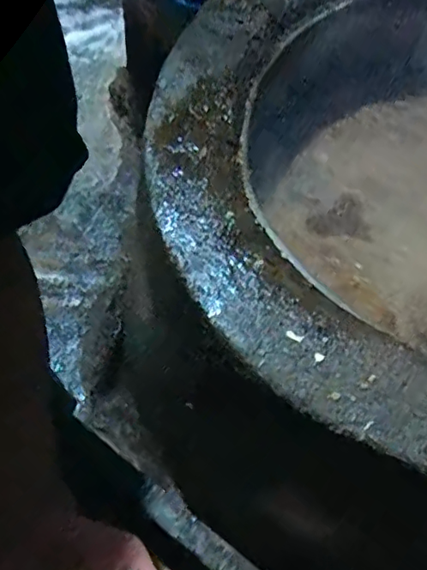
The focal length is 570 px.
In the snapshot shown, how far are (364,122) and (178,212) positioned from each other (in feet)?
1.848

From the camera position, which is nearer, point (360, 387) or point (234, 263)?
point (360, 387)

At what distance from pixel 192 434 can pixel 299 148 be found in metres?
0.644

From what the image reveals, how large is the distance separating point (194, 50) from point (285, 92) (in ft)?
1.090

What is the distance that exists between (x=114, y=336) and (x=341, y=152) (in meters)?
0.635

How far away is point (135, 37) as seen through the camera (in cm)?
121.8

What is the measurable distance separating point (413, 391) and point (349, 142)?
62.5 cm

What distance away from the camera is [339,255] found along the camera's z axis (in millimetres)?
988

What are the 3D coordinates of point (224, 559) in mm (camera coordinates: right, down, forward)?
(9, 226, 471)

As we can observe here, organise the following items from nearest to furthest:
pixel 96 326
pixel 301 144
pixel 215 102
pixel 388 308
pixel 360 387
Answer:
1. pixel 360 387
2. pixel 215 102
3. pixel 388 308
4. pixel 301 144
5. pixel 96 326

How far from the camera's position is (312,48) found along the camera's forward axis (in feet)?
3.773

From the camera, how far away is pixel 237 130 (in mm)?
838

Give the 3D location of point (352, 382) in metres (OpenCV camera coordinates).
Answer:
(0.154, 0.108, 0.636)

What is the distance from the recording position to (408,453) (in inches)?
23.81

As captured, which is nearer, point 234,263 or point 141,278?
point 234,263

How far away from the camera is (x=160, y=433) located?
122.8 centimetres

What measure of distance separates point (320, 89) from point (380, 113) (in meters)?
0.139

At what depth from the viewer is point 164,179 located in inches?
29.88

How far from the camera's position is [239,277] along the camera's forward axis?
0.698 meters

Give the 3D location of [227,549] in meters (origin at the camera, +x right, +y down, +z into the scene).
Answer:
(0.012, 0.220, 0.476)

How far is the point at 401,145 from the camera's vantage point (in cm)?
107.6

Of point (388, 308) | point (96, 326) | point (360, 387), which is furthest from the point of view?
point (96, 326)
